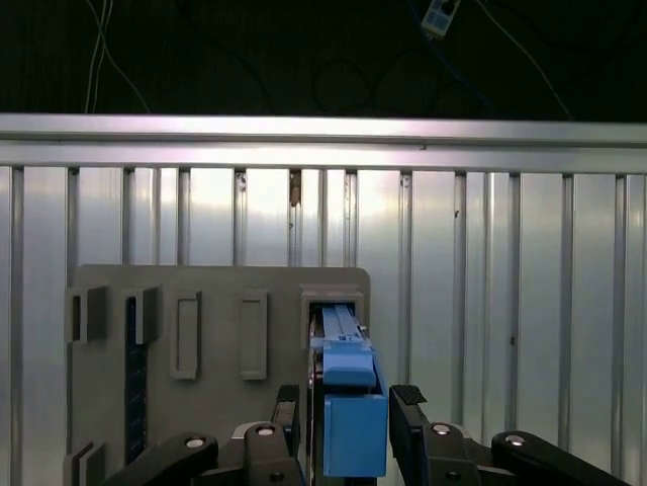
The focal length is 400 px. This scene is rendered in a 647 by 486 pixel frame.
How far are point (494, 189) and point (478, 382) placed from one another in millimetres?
141

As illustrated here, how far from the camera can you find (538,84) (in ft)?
3.72

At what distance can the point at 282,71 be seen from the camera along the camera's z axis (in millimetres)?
1121

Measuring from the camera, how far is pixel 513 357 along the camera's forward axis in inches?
11.69

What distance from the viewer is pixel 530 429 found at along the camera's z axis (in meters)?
0.29

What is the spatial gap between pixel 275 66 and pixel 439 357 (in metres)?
1.04

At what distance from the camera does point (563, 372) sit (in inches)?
11.66

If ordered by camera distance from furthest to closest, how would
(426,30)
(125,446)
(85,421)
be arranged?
(426,30)
(85,421)
(125,446)

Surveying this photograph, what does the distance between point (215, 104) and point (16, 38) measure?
590 millimetres

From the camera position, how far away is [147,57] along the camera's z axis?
3.669ft

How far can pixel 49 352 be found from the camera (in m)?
0.29

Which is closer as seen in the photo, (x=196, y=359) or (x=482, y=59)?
(x=196, y=359)

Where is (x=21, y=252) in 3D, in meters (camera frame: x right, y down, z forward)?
(-0.217, 0.004, 0.288)

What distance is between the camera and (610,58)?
1142mm

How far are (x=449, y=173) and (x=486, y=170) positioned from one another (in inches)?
1.10

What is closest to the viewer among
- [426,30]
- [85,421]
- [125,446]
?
[125,446]

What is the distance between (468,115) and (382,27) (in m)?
0.35

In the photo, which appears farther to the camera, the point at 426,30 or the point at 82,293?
the point at 426,30

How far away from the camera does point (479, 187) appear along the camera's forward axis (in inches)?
11.52

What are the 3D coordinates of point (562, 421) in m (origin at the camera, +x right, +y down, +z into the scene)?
(0.180, 0.130, 0.297)

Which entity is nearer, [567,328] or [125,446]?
[125,446]

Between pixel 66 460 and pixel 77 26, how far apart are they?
4.129ft

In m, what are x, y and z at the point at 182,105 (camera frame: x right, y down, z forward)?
(-0.389, -0.398, 1.121)
